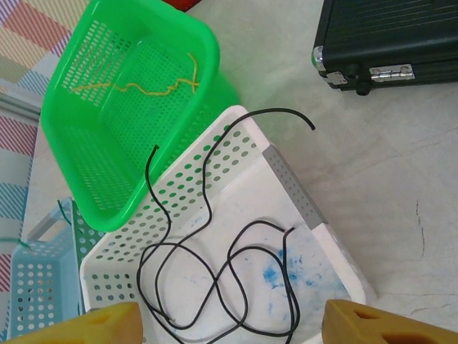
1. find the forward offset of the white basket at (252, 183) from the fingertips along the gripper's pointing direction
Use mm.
271 mm
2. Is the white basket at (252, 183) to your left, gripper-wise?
No
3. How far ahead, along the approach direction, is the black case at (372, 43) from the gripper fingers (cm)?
21 cm
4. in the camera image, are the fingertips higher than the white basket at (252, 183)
No
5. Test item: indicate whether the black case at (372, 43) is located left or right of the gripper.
Right
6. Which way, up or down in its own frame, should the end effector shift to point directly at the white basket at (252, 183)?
Down
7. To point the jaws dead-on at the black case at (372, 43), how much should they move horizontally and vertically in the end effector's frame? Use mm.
Right 112 mm, up 71 mm
